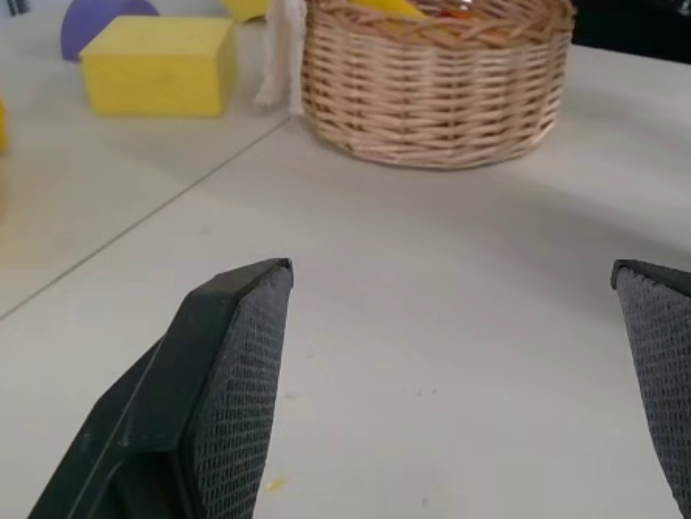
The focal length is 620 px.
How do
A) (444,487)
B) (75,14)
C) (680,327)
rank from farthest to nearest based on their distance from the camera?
(75,14)
(444,487)
(680,327)

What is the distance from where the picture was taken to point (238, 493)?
7.7 centimetres

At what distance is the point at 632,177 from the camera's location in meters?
0.422

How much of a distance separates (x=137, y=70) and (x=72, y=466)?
1.495 feet

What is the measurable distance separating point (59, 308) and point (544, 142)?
34.9 centimetres

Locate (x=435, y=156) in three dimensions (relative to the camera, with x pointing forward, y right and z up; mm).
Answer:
(412, 61, 70)

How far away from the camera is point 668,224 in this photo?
375mm

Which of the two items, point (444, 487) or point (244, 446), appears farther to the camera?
point (444, 487)

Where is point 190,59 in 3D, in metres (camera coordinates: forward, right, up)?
(0.466, -0.116, 0.150)

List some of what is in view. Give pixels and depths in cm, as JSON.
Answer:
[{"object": "basket", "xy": [435, 78], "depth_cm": 38.2}]

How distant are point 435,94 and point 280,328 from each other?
0.316m

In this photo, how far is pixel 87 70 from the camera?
0.471 m

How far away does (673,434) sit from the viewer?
0.083 m

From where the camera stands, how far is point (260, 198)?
0.395 m

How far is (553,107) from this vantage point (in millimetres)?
445

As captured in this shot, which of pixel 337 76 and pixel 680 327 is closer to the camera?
pixel 680 327

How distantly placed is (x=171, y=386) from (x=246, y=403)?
14mm

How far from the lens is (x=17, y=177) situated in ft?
1.359
